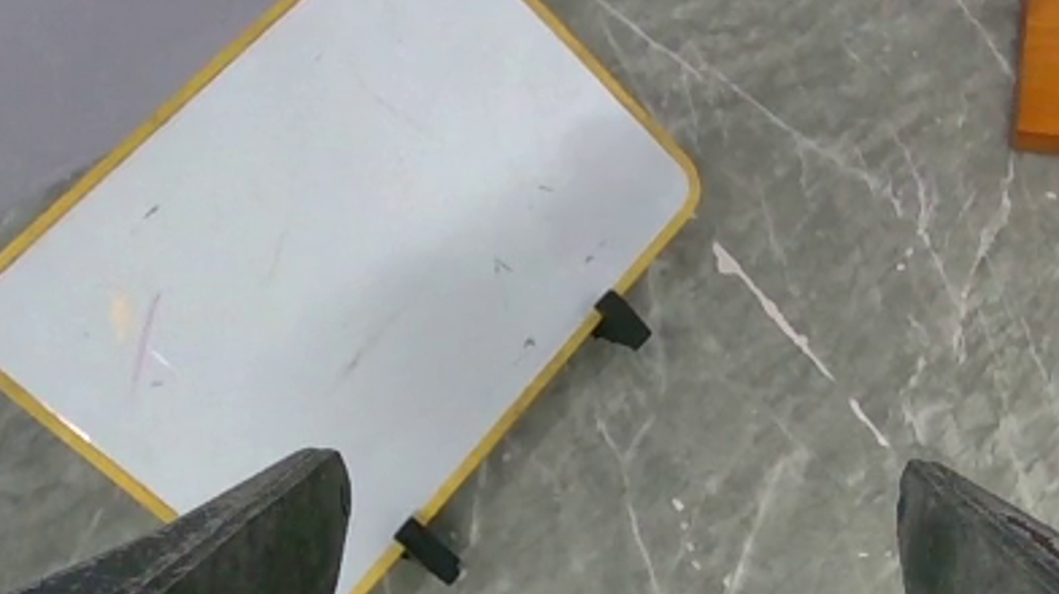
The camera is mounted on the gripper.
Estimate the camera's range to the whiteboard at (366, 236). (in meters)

0.490 meters

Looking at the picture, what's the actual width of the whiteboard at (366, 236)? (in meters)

0.207 meters

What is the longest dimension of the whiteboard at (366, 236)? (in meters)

0.296 meters

